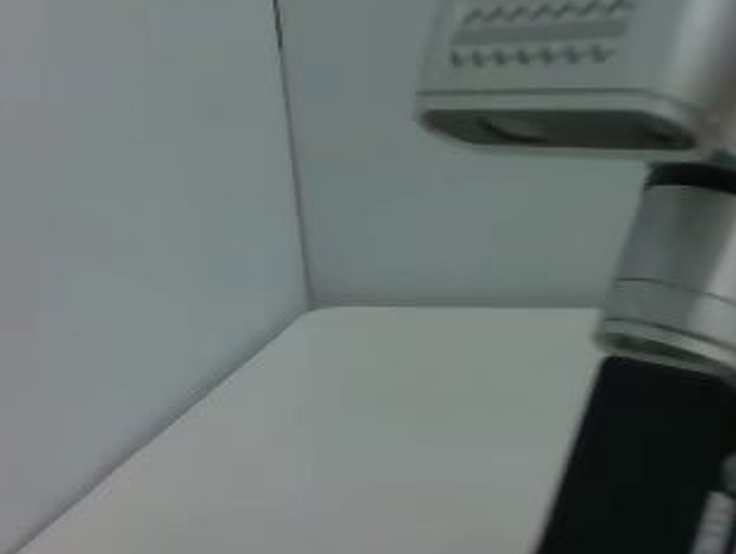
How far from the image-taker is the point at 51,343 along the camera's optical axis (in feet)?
2.335

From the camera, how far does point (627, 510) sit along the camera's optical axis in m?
0.354

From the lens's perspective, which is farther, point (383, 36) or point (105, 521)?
point (383, 36)

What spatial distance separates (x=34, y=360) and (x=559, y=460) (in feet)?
0.859

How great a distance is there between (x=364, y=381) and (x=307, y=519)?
0.181m

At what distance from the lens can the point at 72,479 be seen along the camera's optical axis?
2.399 feet

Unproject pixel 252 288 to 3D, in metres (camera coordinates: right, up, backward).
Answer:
(-0.074, -0.008, -0.927)

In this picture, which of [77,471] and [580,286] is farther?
[580,286]

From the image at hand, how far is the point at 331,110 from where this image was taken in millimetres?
973

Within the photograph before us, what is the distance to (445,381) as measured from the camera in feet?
2.777

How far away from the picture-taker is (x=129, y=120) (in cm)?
77.8

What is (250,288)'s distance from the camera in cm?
92.7

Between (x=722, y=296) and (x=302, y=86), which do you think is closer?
(x=722, y=296)

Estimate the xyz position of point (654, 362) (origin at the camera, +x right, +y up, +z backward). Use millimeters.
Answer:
(72, -22, -363)

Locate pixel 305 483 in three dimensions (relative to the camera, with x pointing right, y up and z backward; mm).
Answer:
(-31, -103, -726)

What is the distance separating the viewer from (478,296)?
3.207ft

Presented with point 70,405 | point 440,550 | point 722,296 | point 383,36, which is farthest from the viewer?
point 383,36

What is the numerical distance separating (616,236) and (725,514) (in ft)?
1.940

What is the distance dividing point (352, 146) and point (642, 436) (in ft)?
2.087

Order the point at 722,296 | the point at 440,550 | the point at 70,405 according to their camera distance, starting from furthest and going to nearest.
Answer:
the point at 70,405
the point at 440,550
the point at 722,296

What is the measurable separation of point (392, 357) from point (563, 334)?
109 mm

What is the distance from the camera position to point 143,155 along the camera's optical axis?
31.29 inches

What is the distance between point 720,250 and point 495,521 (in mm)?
331
